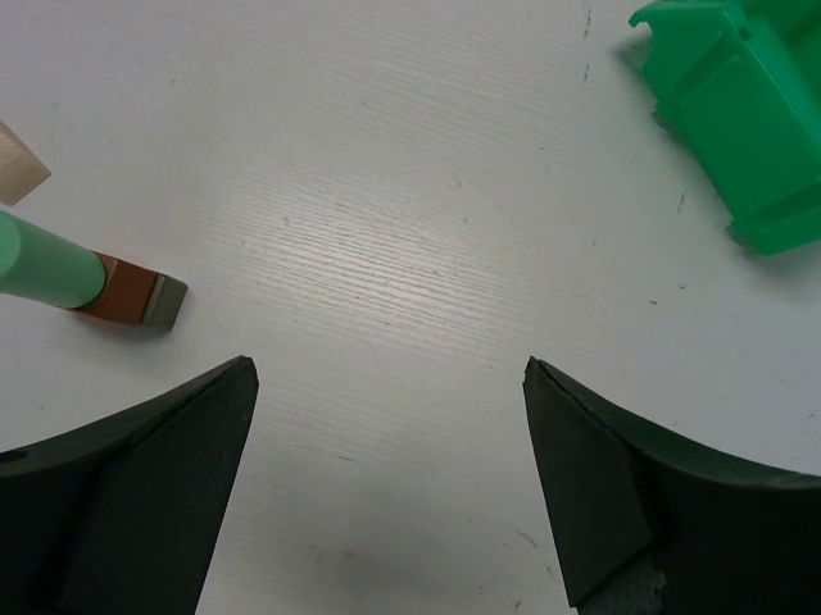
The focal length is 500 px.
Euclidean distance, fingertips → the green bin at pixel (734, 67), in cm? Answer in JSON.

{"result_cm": 25.3}

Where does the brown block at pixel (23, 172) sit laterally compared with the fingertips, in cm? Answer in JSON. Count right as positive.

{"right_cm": -21.6}

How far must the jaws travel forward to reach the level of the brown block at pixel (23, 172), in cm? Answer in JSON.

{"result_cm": 15.9}

